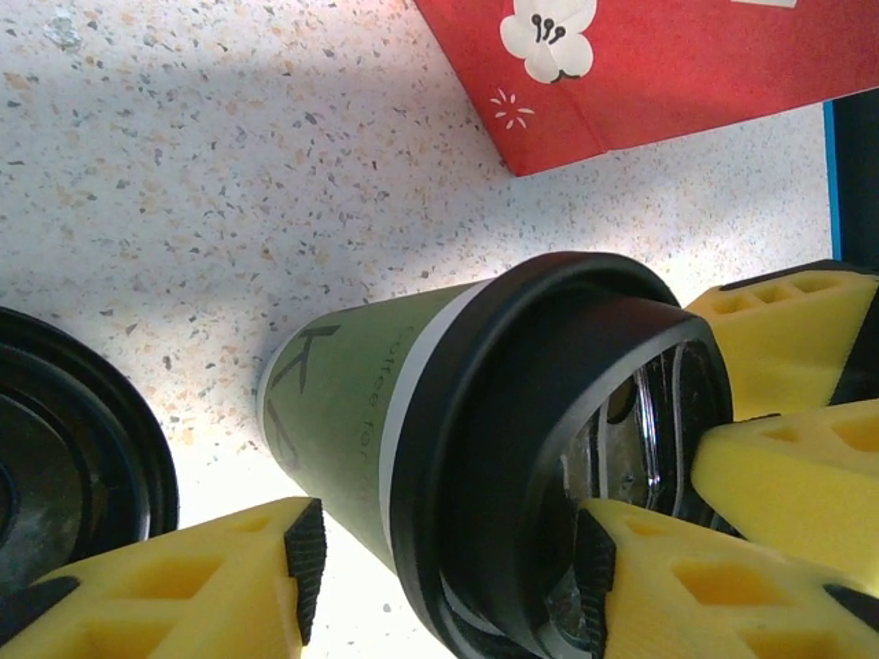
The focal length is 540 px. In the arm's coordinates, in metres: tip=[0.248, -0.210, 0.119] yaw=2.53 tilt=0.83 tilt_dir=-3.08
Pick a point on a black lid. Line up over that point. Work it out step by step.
Black lid: pixel (548, 453)
Spot straight below the gripper: (446, 525)
Gap right in the picture ~ 0.002 m
Gap up in the picture ~ 0.016 m
Picture right, in the arm's axes = (cos(yaw), sin(yaw)) = (cos(2.53), sin(2.53)) = (-0.819, 0.574)
Picture up, in the arm's axes = (-sin(yaw), cos(yaw)) = (-0.574, -0.819)
Move = gap right * picture right + gap up * picture up = 0.002 * (-0.819, 0.574) + 0.016 * (-0.574, -0.819) = (-0.011, -0.012) m
Target = tip + move = (0.248, -0.210) + (-0.011, -0.012) = (0.237, -0.222) m
Length of the move = sqrt((-0.011)**2 + (-0.012)**2) = 0.016 m
Lined up to begin with (within 0.02 m)? 0.016 < 0.02, so yes
